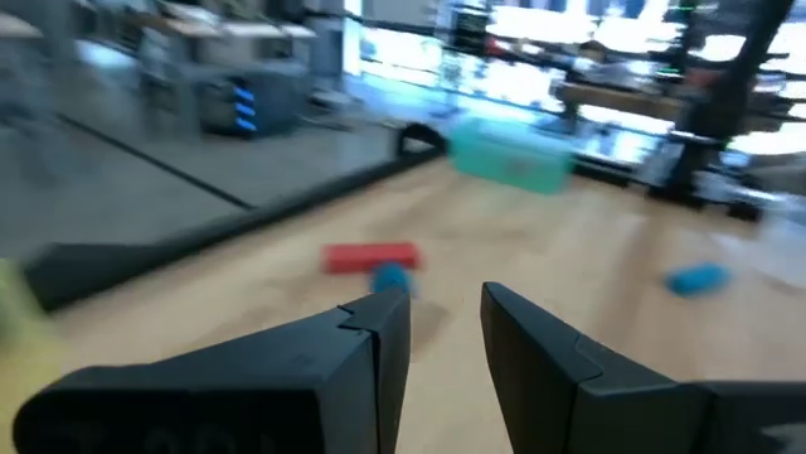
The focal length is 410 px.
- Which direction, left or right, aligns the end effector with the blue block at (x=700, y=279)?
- right
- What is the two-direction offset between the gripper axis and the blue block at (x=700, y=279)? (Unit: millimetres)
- right: 282 mm, down: 127 mm
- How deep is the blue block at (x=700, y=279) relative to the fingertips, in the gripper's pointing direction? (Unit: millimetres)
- 268 mm
